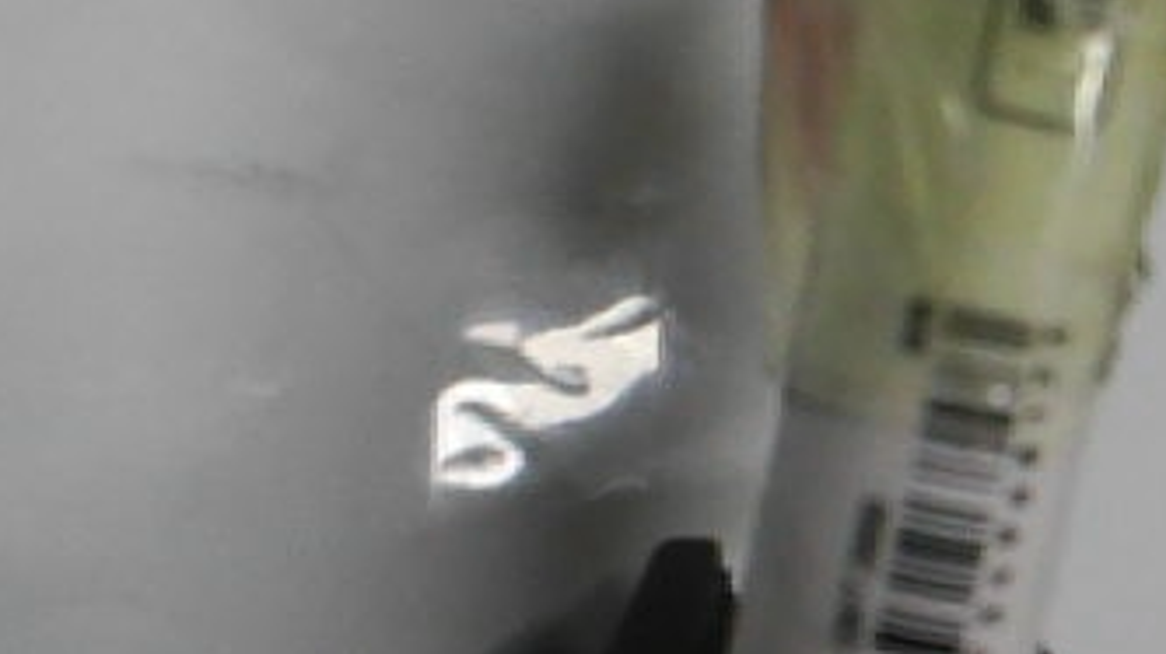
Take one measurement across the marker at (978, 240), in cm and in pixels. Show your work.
Real size ≈ 1.8 cm
Edges: (766, 195), (1142, 275)
Apparent size = √((1142 - 766)² + (275 - 195)²) = 384 px
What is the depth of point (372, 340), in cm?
10.9
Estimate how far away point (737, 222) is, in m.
0.123
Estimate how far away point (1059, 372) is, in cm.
7.2
